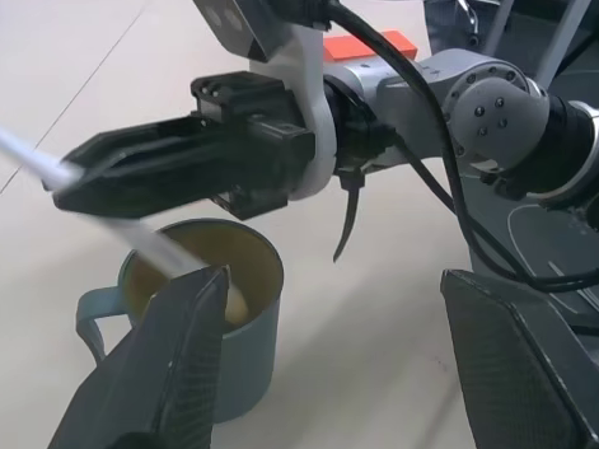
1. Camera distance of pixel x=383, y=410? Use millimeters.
290mm
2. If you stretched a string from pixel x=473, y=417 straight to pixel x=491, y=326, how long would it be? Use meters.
0.018m
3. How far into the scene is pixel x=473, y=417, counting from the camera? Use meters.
0.084m
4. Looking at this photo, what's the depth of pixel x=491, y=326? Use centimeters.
7.9cm
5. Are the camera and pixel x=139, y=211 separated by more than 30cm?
no
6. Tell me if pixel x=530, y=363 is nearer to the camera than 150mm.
yes
